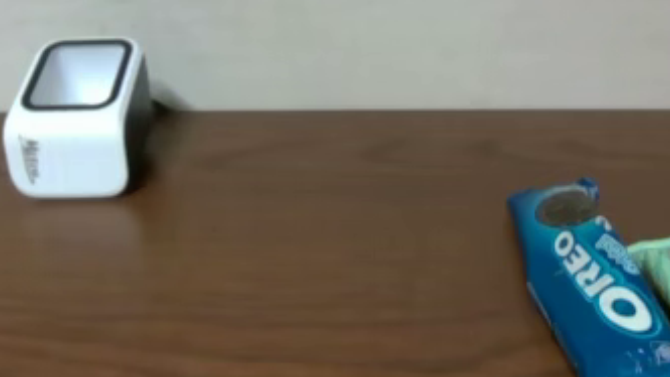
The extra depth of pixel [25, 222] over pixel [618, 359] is 16.3 cm.
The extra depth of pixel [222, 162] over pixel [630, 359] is 23.6 cm.
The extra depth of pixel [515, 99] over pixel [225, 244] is 17.9 cm.
